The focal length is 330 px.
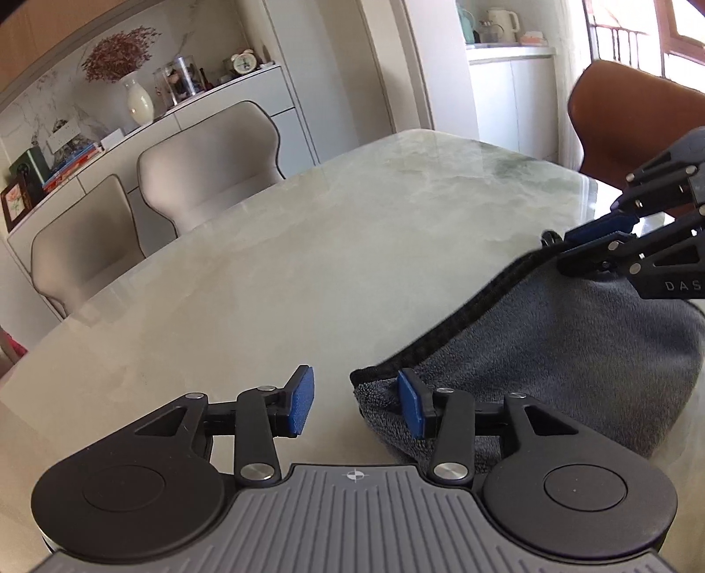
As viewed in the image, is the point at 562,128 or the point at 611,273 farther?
the point at 562,128

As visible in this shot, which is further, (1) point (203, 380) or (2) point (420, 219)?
(2) point (420, 219)

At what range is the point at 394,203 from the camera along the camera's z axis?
0.33 m

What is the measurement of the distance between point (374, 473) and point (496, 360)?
0.375 ft

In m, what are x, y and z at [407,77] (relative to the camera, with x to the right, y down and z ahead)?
(0.197, -0.810, 1.008)

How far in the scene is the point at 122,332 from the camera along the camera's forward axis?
29.8 centimetres

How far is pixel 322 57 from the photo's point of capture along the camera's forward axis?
3.233 ft

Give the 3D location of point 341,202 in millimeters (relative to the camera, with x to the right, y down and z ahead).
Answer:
(-14, -106, 360)

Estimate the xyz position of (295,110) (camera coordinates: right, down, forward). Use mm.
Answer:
(-216, -688, 1061)

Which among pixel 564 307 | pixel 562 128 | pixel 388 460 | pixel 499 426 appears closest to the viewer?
pixel 499 426

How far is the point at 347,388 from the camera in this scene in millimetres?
184

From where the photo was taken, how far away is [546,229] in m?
0.23

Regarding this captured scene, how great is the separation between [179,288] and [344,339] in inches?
8.56

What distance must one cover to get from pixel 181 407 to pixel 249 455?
0.099 ft

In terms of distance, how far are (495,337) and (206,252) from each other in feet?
1.10

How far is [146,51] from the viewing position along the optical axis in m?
0.77

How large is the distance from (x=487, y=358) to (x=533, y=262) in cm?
8.2

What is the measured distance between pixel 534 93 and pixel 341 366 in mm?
1929

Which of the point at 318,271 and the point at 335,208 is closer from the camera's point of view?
the point at 318,271

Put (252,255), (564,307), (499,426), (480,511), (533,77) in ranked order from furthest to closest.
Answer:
(533,77) → (252,255) → (564,307) → (499,426) → (480,511)

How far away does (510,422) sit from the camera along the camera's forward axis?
0.253ft

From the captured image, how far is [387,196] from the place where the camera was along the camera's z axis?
1.135 feet

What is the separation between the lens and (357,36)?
3.236 feet
